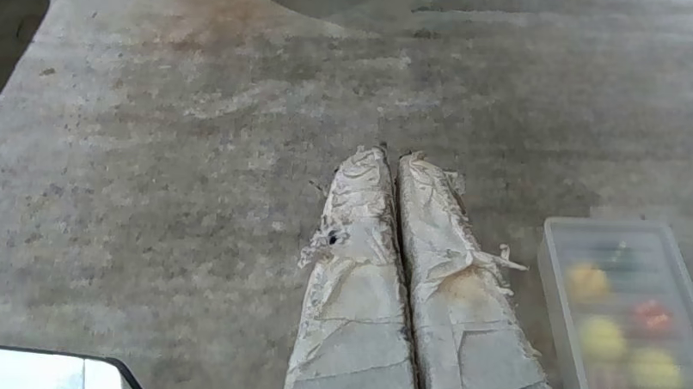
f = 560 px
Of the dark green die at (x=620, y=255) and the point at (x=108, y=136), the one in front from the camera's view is the dark green die at (x=620, y=255).
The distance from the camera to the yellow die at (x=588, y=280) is 0.747 m.
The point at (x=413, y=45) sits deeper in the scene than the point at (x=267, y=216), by 0.268 m.
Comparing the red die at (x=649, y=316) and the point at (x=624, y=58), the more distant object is the point at (x=624, y=58).
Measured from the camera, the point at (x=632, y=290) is 0.735 m away.
